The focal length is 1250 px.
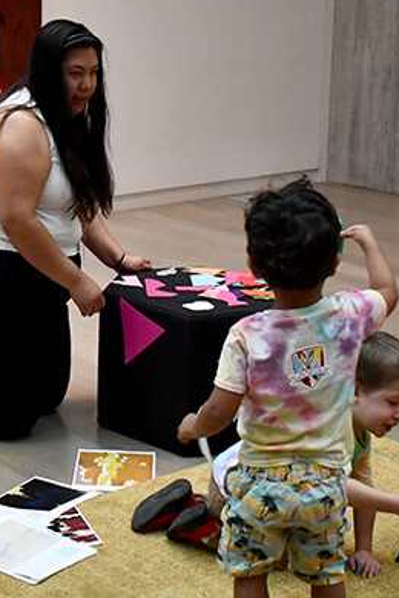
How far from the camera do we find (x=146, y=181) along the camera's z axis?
20.0ft

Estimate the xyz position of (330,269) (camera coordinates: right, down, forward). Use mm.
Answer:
(203, -46, 1934)

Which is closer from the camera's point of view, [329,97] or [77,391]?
[77,391]

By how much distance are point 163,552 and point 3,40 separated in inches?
128

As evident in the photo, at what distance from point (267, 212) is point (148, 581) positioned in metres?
0.92

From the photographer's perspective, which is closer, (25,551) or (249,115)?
(25,551)

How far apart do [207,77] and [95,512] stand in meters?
3.83

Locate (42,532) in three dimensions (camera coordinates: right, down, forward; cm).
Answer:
(-33, 49, 264)

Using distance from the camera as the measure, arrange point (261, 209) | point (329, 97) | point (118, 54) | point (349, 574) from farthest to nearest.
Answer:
point (329, 97), point (118, 54), point (349, 574), point (261, 209)

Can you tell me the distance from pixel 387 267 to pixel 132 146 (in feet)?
12.9

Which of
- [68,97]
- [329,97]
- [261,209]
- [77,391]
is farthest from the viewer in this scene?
[329,97]

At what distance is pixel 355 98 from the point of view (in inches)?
265

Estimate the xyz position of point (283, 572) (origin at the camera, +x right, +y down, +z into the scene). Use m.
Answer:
(0.17, 0.55, 2.54)

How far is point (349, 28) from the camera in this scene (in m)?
6.66

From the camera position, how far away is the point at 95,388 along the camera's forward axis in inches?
142

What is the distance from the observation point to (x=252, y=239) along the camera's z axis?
191 cm

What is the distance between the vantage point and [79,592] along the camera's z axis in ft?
7.92

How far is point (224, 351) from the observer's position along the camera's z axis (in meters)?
1.93

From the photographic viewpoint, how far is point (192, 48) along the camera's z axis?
6110mm

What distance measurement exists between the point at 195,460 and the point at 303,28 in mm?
3995

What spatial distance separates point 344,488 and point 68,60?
1441mm

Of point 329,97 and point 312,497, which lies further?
point 329,97

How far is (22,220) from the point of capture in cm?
299
